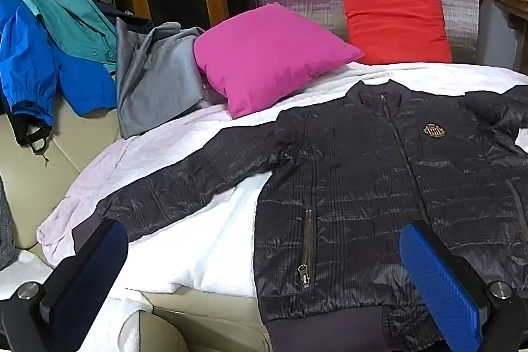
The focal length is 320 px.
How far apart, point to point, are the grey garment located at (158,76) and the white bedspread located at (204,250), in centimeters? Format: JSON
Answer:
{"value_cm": 61.2}
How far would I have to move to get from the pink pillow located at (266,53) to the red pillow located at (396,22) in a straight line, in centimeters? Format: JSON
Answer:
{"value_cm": 59.2}
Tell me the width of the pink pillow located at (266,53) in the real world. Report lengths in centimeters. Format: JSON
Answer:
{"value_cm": 36.3}
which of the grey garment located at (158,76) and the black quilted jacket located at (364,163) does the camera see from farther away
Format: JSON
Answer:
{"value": "grey garment"}
